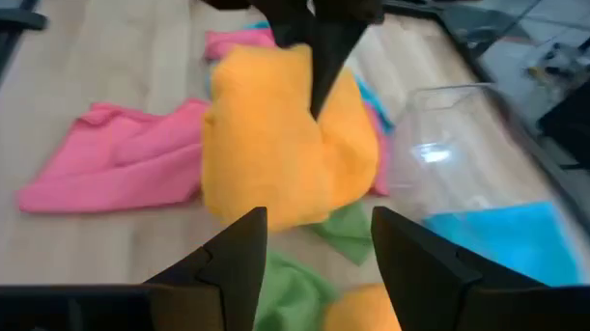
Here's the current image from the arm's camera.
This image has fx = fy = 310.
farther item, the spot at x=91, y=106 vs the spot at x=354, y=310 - The spot at x=91, y=106.
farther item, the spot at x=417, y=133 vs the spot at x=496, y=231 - The spot at x=417, y=133.
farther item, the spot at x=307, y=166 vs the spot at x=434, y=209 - The spot at x=434, y=209.
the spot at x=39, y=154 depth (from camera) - 30.8 cm.
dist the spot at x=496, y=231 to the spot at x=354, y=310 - 21.6 cm.
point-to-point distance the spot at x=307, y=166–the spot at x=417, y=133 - 34.7 cm.
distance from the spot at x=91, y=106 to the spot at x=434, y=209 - 43.0 cm.
